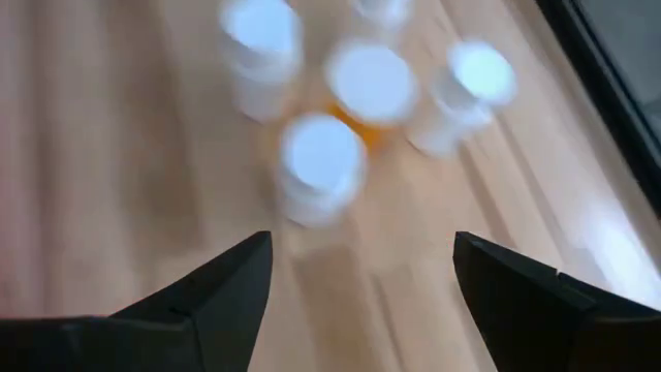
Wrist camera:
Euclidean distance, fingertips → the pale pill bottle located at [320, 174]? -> Around 4.6 cm to the pale pill bottle located at [320, 174].
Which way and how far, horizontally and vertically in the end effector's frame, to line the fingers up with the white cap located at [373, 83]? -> In the gripper's frame, pointing the fingers straight at the white cap located at [373, 83] calls for a shift of 0.8 cm right and 4.5 cm up.
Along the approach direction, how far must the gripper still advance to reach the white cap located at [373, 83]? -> Roughly 8.1 cm ahead of the tips.
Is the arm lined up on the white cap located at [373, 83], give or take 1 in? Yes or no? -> No
